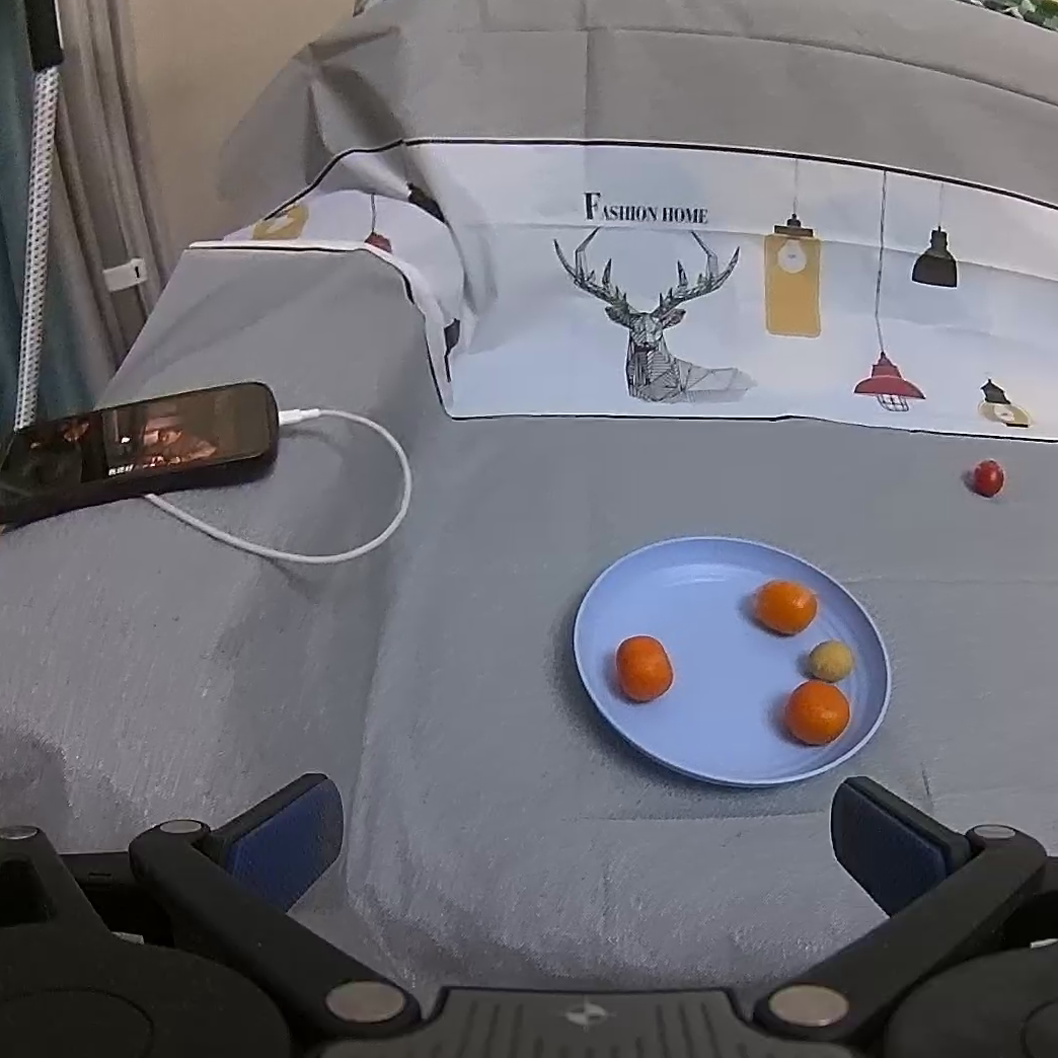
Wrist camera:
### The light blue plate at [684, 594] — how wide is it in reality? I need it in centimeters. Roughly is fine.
20cm

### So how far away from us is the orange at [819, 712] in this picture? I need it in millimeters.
411mm

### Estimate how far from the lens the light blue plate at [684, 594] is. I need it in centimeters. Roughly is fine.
50cm

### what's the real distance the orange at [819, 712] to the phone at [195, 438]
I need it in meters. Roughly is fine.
0.37m

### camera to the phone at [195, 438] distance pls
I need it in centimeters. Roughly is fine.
33cm

